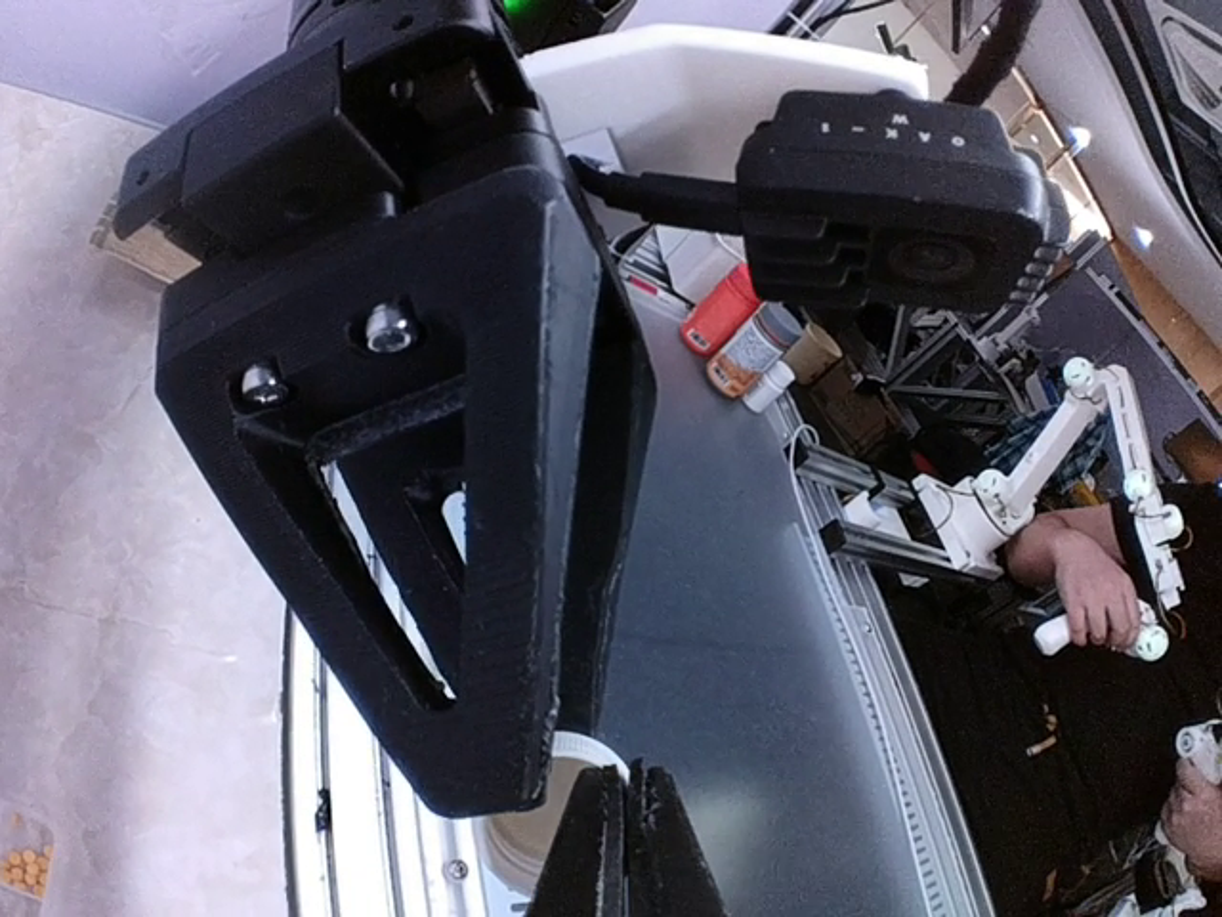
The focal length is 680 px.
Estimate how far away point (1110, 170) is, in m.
3.444
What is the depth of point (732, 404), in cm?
73.3
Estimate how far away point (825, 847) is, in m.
0.407
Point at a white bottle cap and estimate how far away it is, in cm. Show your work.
Position in the image: (766, 390)
Opposite edges: (749, 407), (789, 367)
Size in the image = sqrt((789 - 749)^2 + (407 - 367)^2) = 57 px
Physical size: about 6.4 cm
Distance = focal length * physical size / size in the image = 680 * 6.4 / 57 = 76.4 cm
